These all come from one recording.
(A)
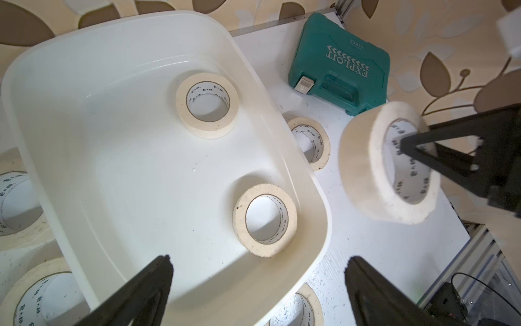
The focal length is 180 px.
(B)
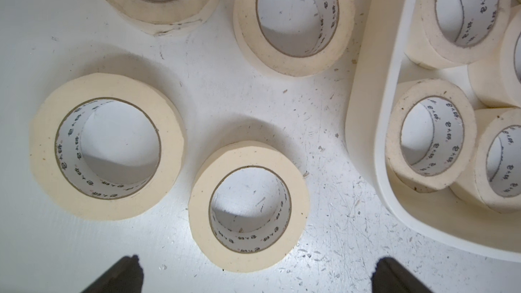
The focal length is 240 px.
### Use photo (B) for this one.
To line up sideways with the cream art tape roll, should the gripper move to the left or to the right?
left

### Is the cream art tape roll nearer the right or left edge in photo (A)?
right

